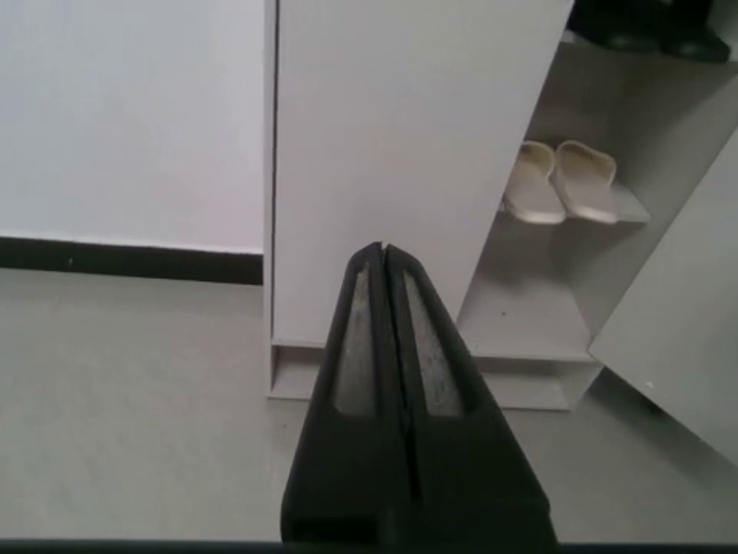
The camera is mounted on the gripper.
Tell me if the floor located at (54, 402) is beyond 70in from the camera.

Nope

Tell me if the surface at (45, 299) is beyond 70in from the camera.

Nope

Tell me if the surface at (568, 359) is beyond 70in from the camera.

Nope

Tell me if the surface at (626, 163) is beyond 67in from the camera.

Nope

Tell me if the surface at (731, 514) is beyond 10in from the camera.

Yep

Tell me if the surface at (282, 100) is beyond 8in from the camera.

Yep

